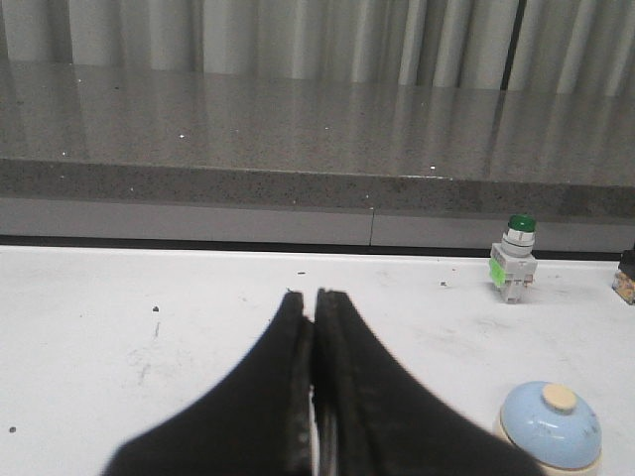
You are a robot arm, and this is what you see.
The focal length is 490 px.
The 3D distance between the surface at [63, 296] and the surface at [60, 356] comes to 9 centimetres.
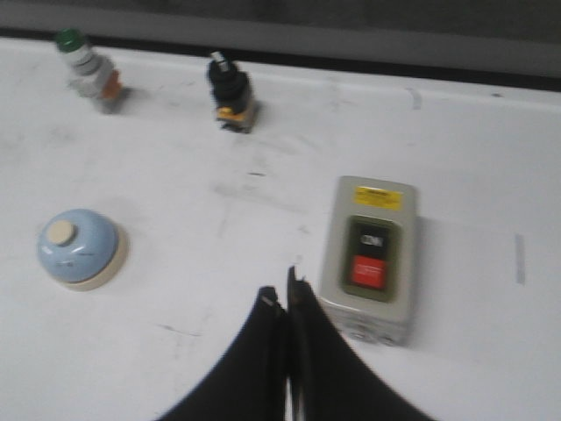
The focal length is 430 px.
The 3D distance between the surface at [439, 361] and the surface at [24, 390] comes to 28 centimetres.
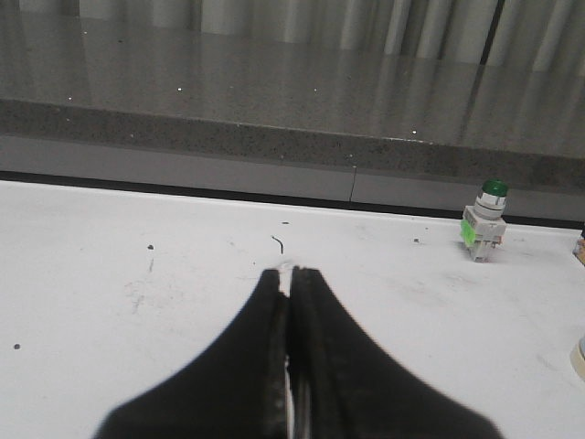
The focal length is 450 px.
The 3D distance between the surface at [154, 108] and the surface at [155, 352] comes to 29 centimetres.
